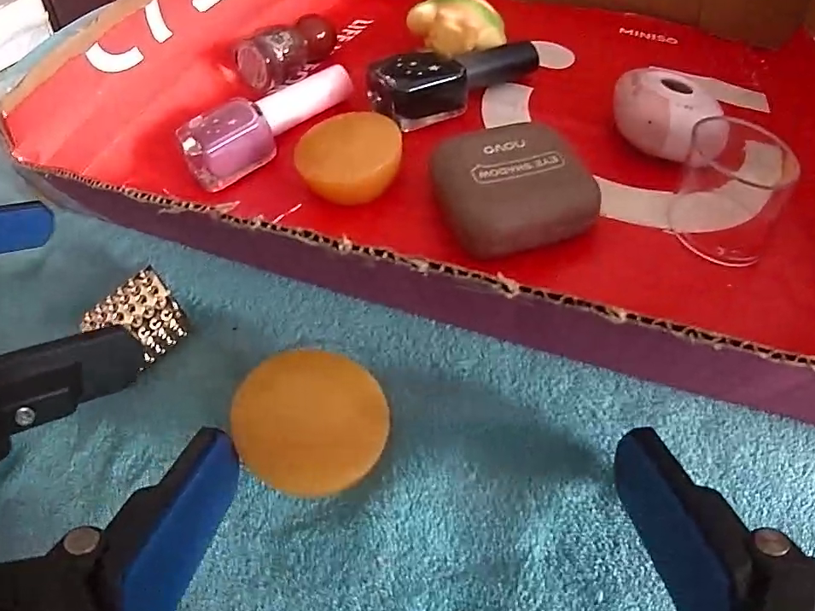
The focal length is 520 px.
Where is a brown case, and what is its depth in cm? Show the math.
Position in the image: (514, 190)
Endpoints: (439, 207), (587, 169)
Size in pixels = √((587 - 439)² + (207 - 169)²) = 153 px
True size ≈ 4.8 cm
Depth = focal length × true size / size in pixels = 520 × 4.8 / 153 = 16.3 cm
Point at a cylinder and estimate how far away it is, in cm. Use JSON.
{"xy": [142, 318], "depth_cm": 13.7}
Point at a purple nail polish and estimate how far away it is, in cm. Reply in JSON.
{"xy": [232, 139], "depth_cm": 18.5}
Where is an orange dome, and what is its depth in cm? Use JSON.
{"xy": [311, 422], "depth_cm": 11.5}
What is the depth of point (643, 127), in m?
0.172
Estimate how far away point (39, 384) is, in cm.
9.5
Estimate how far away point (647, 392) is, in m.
0.129
